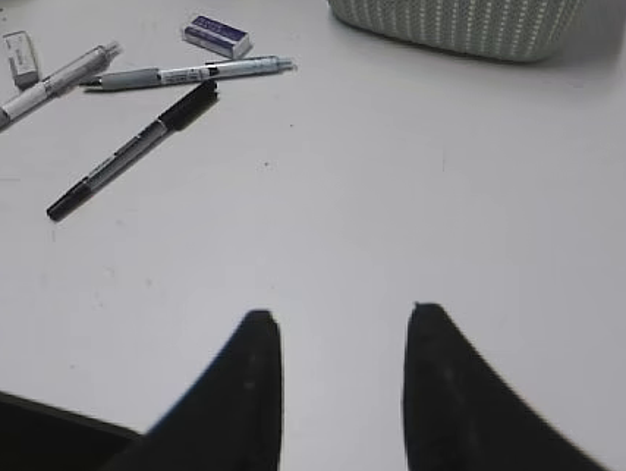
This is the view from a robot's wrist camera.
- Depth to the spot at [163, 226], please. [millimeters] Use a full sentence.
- The spot at [163, 226] is at a depth of 425 millimeters.
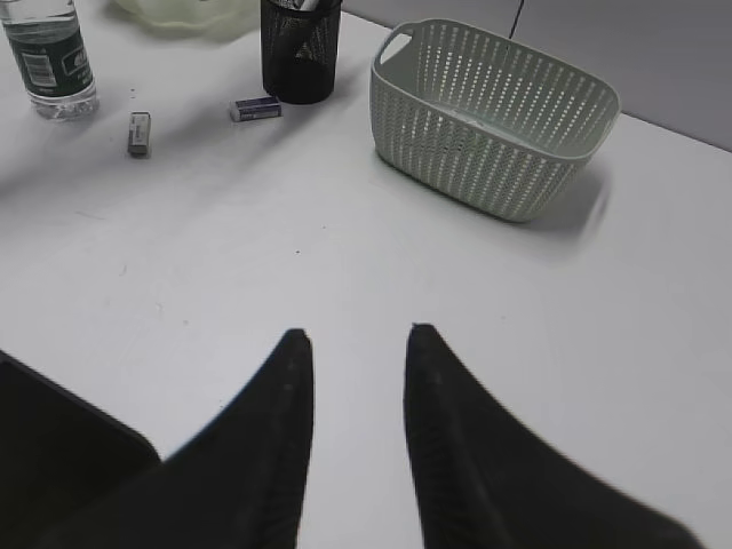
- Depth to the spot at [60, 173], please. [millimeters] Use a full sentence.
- The spot at [60, 173] is at a depth of 480 millimeters.
